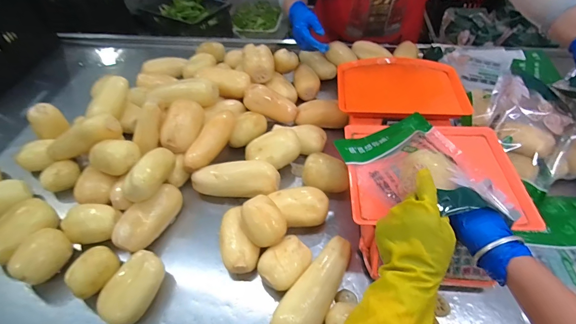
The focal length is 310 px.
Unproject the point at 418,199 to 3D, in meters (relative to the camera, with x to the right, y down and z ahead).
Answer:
(0.156, 0.045, 0.376)

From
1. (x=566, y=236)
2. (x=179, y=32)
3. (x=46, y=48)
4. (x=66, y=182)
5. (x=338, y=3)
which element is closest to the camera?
(x=566, y=236)

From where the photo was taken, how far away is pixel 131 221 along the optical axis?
1.909 ft

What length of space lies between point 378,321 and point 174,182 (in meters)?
0.514

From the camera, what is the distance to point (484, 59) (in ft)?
2.993

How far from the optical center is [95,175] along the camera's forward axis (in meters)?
0.646

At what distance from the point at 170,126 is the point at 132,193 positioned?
175 millimetres

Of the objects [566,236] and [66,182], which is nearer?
[566,236]

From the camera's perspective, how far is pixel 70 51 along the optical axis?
1031 mm

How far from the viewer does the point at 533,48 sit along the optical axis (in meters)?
0.908

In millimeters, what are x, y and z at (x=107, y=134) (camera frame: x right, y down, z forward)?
(-381, -58, 661)

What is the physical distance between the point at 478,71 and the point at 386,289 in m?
0.800

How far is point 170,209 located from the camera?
631 mm

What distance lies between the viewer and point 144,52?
3.484ft

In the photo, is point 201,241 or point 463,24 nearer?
point 201,241

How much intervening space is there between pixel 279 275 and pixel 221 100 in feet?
1.573

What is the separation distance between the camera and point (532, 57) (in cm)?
88.9

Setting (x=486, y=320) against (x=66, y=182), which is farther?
(x=66, y=182)

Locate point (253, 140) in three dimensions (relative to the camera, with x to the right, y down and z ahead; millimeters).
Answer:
(-80, -49, 718)

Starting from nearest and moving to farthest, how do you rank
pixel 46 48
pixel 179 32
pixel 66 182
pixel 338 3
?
1. pixel 66 182
2. pixel 338 3
3. pixel 46 48
4. pixel 179 32

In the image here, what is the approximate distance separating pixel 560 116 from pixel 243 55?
0.722 m

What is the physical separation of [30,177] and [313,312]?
739 mm

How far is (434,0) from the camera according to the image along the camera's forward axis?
1294mm
